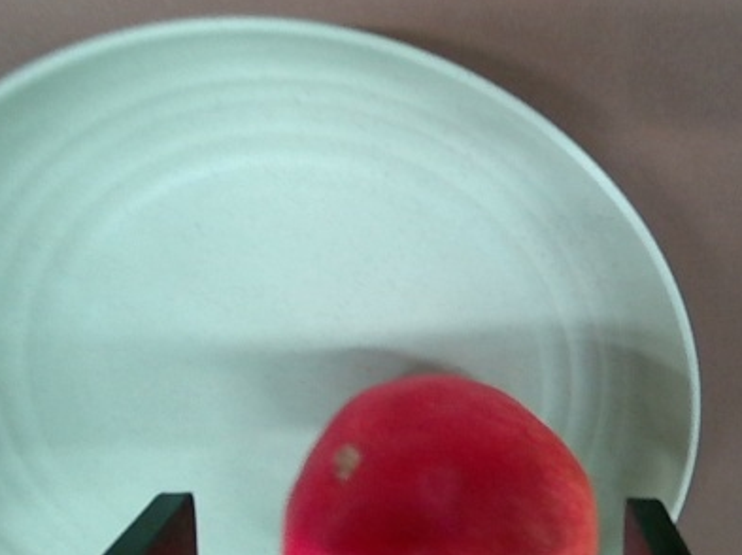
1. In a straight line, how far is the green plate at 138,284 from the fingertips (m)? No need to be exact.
0.10m
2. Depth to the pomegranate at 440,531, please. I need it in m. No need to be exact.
0.15m
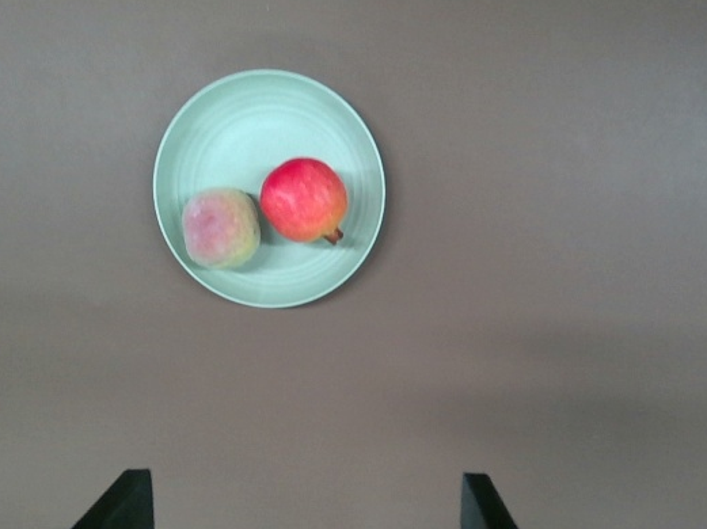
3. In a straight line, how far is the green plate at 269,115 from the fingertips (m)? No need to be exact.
0.43m
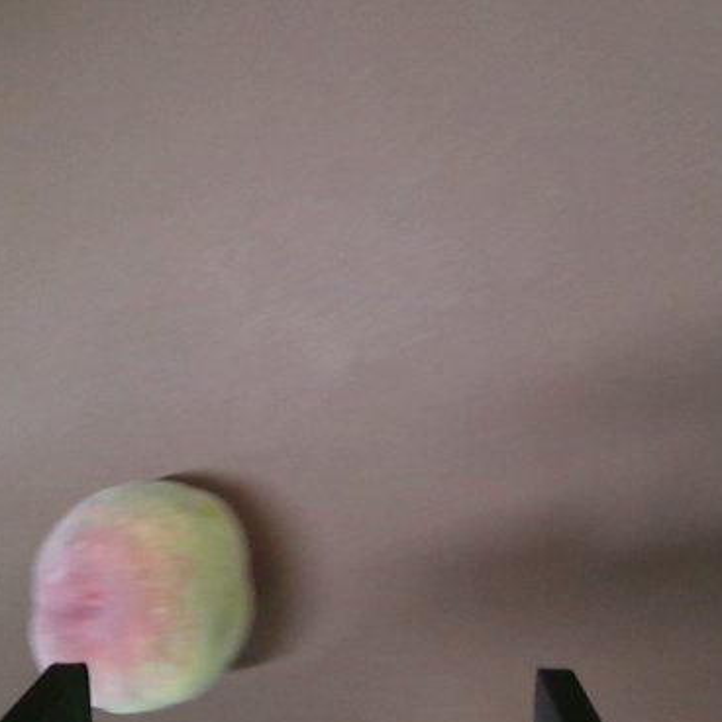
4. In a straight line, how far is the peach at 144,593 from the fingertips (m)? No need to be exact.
0.10m
